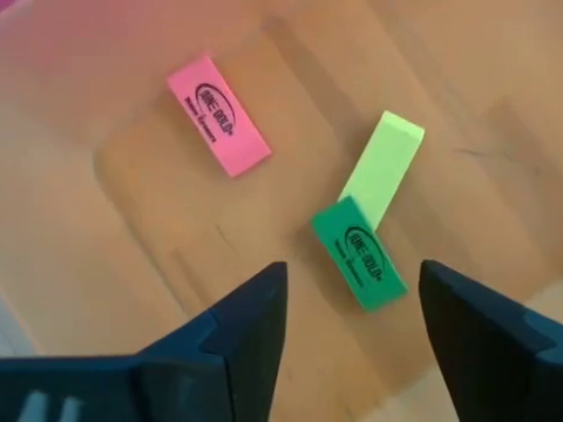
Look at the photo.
Query: Does the photo show a pink eraser?
Result: yes
Query: What is the depth value of pixel column 399, row 217?
Result: 6.4 inches
Query: Compute the depth of the green eraser seen at column 359, row 253 in camera coordinates. If something is missing from the image, reply "NOT_FOUND".
Result: 5.9 inches
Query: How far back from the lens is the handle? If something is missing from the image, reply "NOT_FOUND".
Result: NOT_FOUND
Query: Locate a yellow-green eraser with one point. If something is missing from the image, reply "NOT_FOUND".
Result: column 384, row 164
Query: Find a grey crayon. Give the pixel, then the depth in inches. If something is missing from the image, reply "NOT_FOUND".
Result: NOT_FOUND
